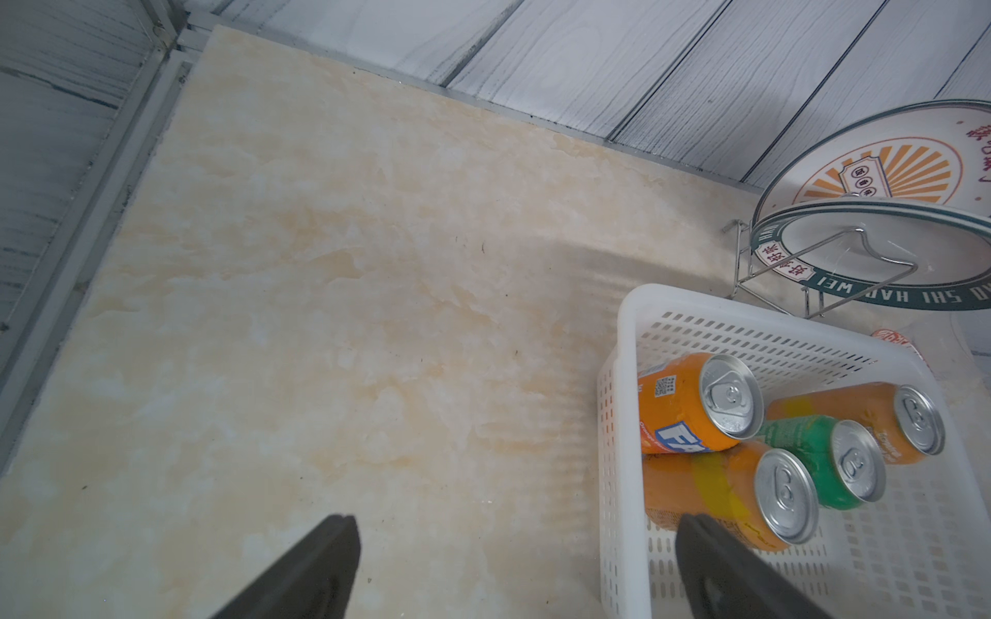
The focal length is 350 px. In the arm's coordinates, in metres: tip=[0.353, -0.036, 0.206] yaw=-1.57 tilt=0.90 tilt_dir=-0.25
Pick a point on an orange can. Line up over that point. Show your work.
Orange can: at (700, 392)
Where the gripper would land: (429, 493)
Gap right in the picture ≈ 0.153 m
Gap up in the picture ≈ 0.058 m
Picture right, in the arm's axes = (cos(yaw), sin(yaw)) = (cos(-1.57), sin(-1.57)) = (0.001, -1.000)
Picture up, in the arm's axes = (-sin(yaw), cos(yaw)) = (1.000, 0.001)
Move = gap right · picture right + gap up · picture up = 0.153 · (0.001, -1.000) + 0.058 · (1.000, 0.001) = (0.058, -0.153) m
New position = tip + move = (0.353, -0.036) + (0.058, -0.153) = (0.411, -0.189) m
Length of the move = √(0.058² + (-0.153)²) = 0.164 m
Lined up before moving (within 0.02 m)? 0.164 ≥ 0.02, so no
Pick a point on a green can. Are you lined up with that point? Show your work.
Green can: at (834, 445)
Where the gripper would land: (429, 493)
Gap right in the picture ≈ 0.272 m
Gap up in the picture ≈ 0.030 m
Picture right, in the arm's axes = (cos(yaw), sin(yaw)) = (cos(-1.57), sin(-1.57)) = (0.001, -1.000)
Picture up, in the arm's axes = (-sin(yaw), cos(yaw)) = (1.000, 0.001)
Move = gap right · picture right + gap up · picture up = 0.272 · (0.001, -1.000) + 0.030 · (1.000, 0.001) = (0.030, -0.272) m
New position = tip + move = (0.353, -0.036) + (0.030, -0.272) = (0.383, -0.308) m
Length of the move = √(0.030² + (-0.272)²) = 0.274 m
Lined up (within 0.02 m)? 0.274 ≥ 0.02, so no
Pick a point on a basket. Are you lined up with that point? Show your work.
Basket: at (896, 557)
Where the gripper would land: (429, 493)
Gap right in the picture ≈ 0.417 m
Gap up in the picture ≈ -0.054 m
Picture right, in the arm's axes = (cos(yaw), sin(yaw)) = (cos(-1.57), sin(-1.57)) = (0.001, -1.000)
Picture up, in the arm's axes = (-sin(yaw), cos(yaw)) = (1.000, 0.001)
Move = gap right · picture right + gap up · picture up = 0.417 · (0.001, -1.000) + (-0.054) · (1.000, 0.001) = (-0.054, -0.417) m
New position = tip + move = (0.353, -0.036) + (-0.054, -0.417) = (0.299, -0.453) m
Length of the move = √((-0.054)² + (-0.417)²) = 0.420 m
Lined up (within 0.02 m)? 0.420 ≥ 0.02, so no
